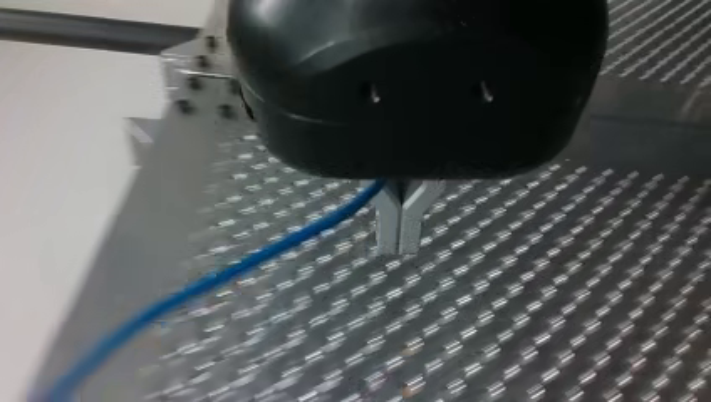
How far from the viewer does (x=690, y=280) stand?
0.313m

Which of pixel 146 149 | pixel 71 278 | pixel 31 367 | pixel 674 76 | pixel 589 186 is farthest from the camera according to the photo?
pixel 674 76

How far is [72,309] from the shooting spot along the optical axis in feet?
0.834

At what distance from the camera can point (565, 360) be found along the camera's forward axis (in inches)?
10.47

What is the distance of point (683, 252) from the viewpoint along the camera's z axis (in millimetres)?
328

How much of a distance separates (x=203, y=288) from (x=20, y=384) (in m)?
0.089

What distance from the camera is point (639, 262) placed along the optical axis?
0.318 m

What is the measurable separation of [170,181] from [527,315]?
0.747 feet

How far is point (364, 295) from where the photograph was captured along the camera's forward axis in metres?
0.278

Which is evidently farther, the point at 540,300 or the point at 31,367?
the point at 540,300

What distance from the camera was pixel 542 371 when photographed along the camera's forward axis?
26.0cm

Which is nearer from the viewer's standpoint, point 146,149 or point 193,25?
point 146,149

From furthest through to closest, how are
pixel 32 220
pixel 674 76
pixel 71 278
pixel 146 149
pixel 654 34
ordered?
pixel 654 34
pixel 674 76
pixel 146 149
pixel 32 220
pixel 71 278

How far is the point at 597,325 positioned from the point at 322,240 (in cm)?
16.1

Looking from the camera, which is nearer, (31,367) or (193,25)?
(31,367)

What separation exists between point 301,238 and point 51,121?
0.683ft

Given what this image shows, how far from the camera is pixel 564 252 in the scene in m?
0.317

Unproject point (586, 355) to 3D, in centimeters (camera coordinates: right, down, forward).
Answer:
(11.8, 7.3, 26.9)

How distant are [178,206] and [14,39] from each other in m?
0.329

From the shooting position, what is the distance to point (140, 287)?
0.266 meters

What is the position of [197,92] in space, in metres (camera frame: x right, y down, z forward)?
(-0.123, -0.093, 0.384)

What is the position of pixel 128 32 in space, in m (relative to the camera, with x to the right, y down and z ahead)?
(-0.221, -0.175, 0.487)

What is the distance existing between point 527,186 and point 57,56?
380 mm
